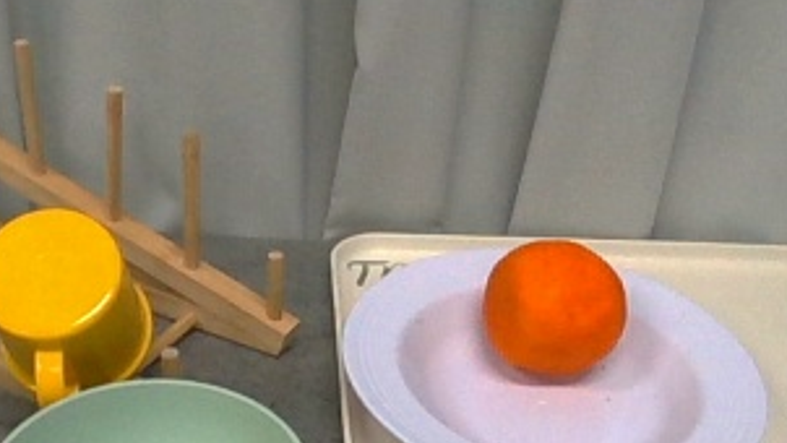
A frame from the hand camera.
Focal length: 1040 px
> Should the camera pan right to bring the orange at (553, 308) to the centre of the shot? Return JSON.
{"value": "yes"}
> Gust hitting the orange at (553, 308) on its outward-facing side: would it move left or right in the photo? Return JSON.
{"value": "left"}
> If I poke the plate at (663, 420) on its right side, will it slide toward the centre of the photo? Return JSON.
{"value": "yes"}
